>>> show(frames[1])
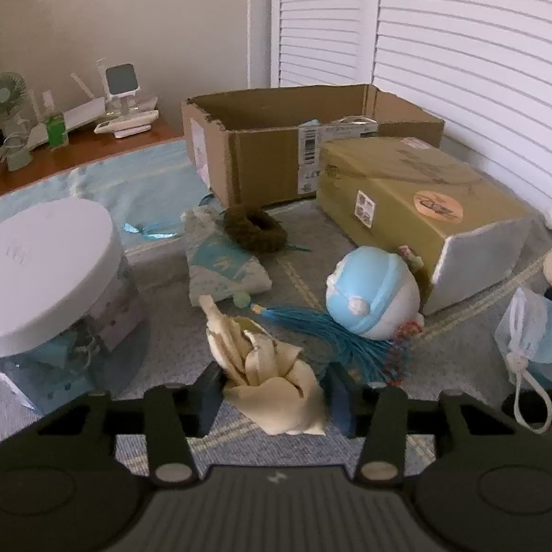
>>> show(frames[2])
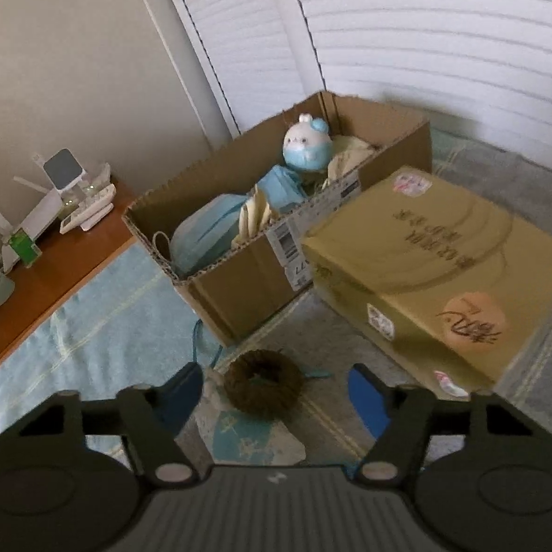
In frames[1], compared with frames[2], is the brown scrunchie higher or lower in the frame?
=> higher
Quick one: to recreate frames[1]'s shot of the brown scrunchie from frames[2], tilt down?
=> yes
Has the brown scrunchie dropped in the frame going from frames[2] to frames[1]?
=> no
